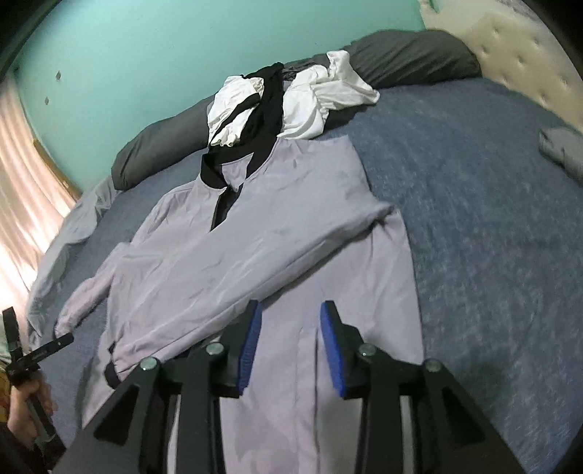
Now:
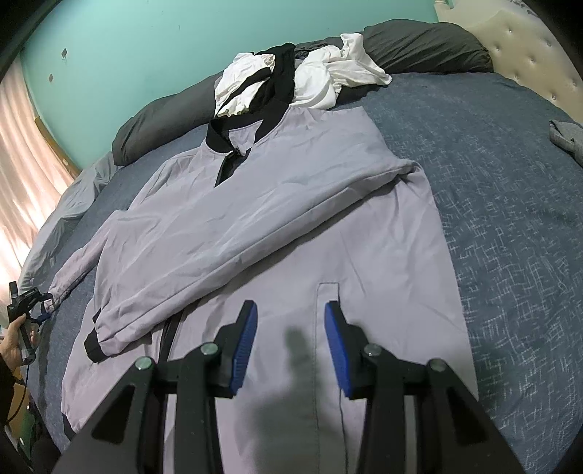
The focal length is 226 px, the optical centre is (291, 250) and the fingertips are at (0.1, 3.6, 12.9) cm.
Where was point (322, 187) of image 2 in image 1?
[303, 240]
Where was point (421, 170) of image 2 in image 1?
[398, 212]
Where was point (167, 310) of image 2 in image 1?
[176, 349]
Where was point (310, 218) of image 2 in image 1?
[293, 271]
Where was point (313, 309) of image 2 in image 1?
[294, 351]
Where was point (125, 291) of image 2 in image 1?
[137, 328]
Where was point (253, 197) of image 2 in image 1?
[244, 244]
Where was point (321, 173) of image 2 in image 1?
[304, 222]
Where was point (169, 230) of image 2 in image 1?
[171, 275]
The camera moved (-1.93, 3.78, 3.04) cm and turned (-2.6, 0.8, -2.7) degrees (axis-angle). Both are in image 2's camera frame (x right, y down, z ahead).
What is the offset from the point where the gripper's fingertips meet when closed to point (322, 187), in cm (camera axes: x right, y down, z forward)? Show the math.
Same point in image 1: (303, 240)
Lens distortion: small
Without the rotation = (303, 240) rotated by (2.6, -0.8, 2.7) degrees = (301, 230)
Disparity in y = 230 - 187 = 43 px
Pixels from centre = 230 - 250 = -20 px
Depth = (focal length · move down - pixels from centre · move ahead) / disparity = (226 · 3.78 - (-20) · 3.04) / 43 = (854.28 - (-60.8)) / 43 = 915.08 / 43 = 21.3 cm
Right of the camera ≈ 3.0 cm
Down from the camera ≈ -6.2 cm
Offset = (right, down, depth) - fingertips = (3.0, -6.2, 21.3) - (0.1, 3.6, 12.9) = (2.9, -9.8, 8.4) cm
Between the fingers? no
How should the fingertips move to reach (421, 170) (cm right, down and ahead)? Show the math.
Same point in image 1: (398, 212)
Lens distortion: too large to triangulate
Depth ≈ 20.0 cm
Right of the camera ≈ 13.9 cm
Down from the camera ≈ -8.6 cm
Offset = (right, down, depth) - fingertips = (13.9, -8.6, 20.0) - (0.1, 3.6, 12.9) = (13.8, -12.2, 7.1) cm
Between the fingers? no
